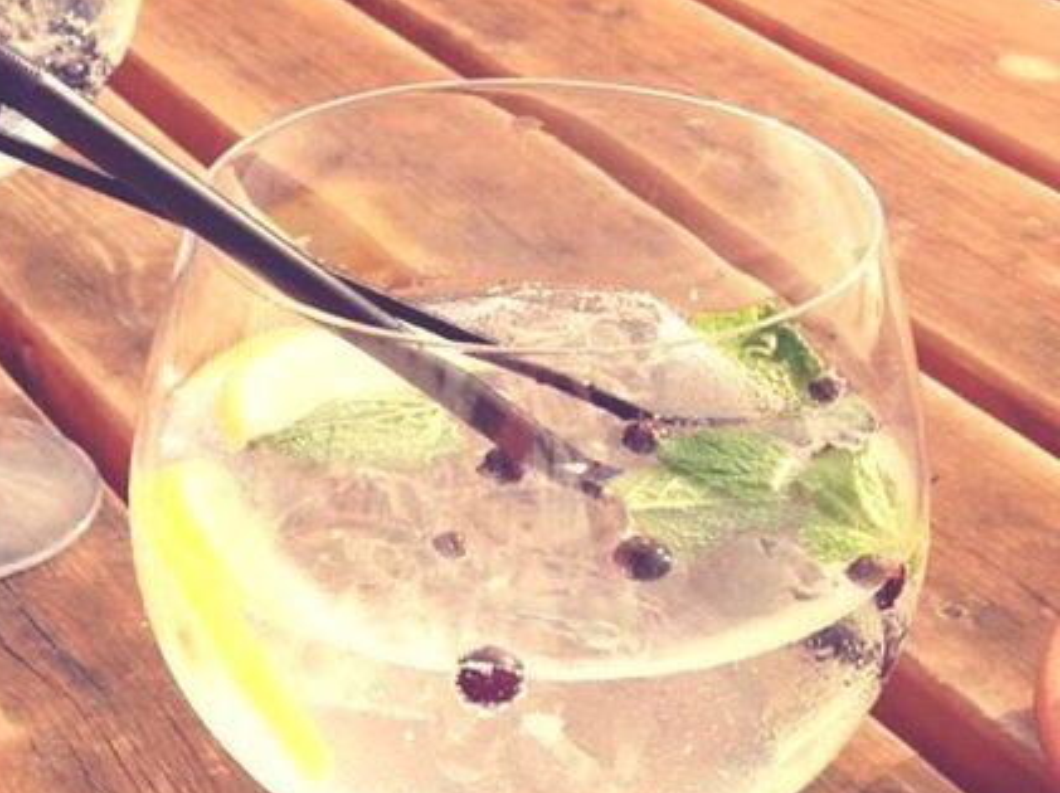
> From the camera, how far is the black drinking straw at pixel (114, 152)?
Depth: 57.0 cm.
